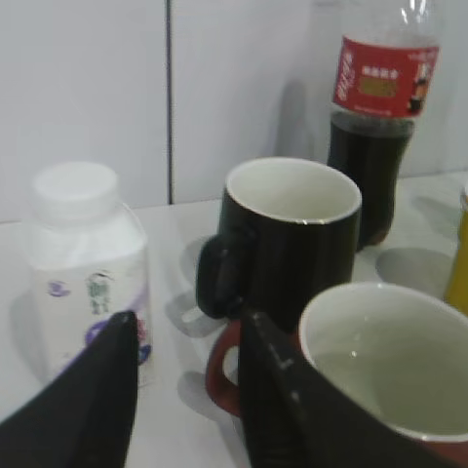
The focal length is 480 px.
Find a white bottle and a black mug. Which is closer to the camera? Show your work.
White bottle: pixel (87, 249), depth ≈ 21.8 cm
Black mug: pixel (285, 244), depth ≈ 26.8 cm
Comparison: 21.8 < 26.8
Closer: white bottle
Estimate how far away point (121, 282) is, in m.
0.23
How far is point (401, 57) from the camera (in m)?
0.30
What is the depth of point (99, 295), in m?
0.23
